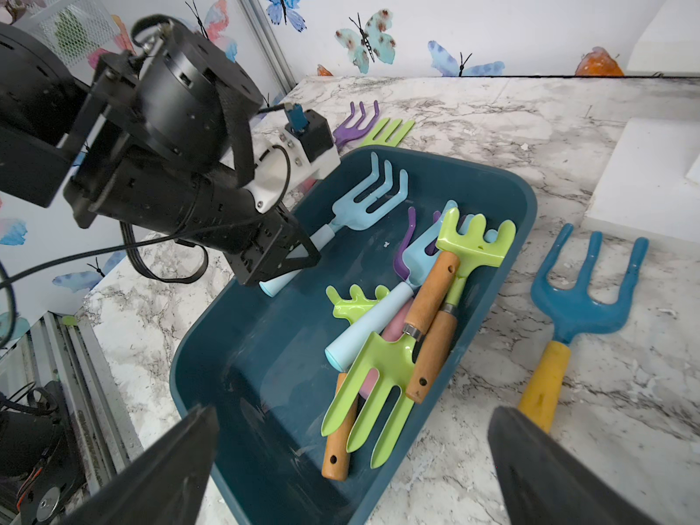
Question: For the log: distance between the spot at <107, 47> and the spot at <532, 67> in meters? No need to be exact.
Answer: 0.73 m

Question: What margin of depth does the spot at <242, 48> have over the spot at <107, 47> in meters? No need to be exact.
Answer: 0.16 m

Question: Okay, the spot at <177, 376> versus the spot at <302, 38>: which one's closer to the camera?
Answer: the spot at <177, 376>

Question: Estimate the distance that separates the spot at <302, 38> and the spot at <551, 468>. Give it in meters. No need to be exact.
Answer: 0.81 m

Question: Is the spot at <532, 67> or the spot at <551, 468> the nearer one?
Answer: the spot at <551, 468>

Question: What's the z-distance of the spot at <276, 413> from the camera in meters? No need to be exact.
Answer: 0.31 m

